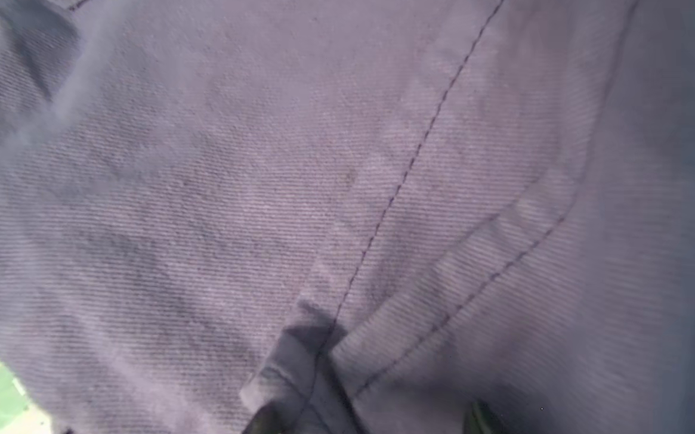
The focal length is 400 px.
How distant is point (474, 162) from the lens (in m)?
0.11

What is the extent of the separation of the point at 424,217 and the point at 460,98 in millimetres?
33

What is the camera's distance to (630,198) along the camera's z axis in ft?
0.29

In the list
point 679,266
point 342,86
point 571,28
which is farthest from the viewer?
point 342,86

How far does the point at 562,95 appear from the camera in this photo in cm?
10.1

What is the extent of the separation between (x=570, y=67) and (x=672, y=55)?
0.02 meters

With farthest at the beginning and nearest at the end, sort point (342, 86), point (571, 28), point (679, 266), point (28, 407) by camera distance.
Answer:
point (28, 407)
point (342, 86)
point (571, 28)
point (679, 266)

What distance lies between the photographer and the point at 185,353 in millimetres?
113

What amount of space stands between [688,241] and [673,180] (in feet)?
0.04

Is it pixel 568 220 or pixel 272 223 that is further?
pixel 272 223

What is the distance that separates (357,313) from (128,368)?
0.06m

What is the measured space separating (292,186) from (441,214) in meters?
0.04

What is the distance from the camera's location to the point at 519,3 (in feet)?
0.36

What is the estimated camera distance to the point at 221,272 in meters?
0.12

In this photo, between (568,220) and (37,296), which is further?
(37,296)

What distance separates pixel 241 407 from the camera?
0.11 meters

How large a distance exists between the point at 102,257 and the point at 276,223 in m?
0.05

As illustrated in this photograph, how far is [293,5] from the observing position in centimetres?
13.3

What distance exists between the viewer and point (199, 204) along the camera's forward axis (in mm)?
124

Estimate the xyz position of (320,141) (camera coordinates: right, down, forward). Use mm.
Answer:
(-8, -22, 122)

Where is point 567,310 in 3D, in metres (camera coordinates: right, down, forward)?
(0.051, 0.020, 0.092)

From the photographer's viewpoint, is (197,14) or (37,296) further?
(197,14)

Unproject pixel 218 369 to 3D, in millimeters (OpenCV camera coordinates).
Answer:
(-34, 38, 112)
